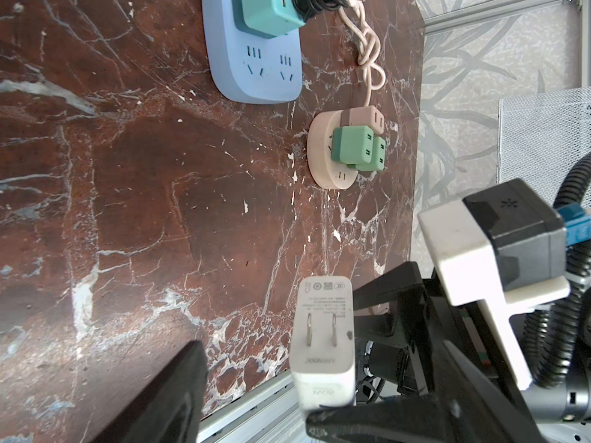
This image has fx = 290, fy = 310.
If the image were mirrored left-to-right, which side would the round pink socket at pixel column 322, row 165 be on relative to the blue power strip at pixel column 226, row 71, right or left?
Left
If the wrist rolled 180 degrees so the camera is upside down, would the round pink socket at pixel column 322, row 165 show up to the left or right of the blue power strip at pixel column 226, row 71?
Left
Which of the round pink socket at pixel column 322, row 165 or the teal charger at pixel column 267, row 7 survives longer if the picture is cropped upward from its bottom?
The teal charger
